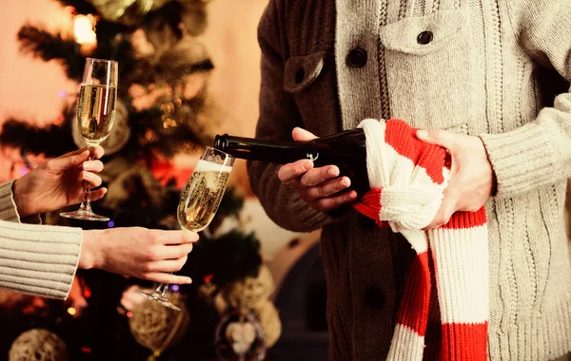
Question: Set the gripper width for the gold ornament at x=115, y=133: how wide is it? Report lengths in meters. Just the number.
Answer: 0.09

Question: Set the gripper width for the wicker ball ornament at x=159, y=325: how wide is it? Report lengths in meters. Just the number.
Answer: 0.09

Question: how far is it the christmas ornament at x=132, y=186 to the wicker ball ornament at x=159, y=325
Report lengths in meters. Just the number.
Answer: 0.27

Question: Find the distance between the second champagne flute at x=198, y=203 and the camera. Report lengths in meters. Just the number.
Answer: 1.21

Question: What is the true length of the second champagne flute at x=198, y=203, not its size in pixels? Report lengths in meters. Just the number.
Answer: 0.20

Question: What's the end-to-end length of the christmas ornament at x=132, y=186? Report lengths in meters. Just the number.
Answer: 0.10

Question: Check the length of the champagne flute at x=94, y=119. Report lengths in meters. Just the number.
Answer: 0.22

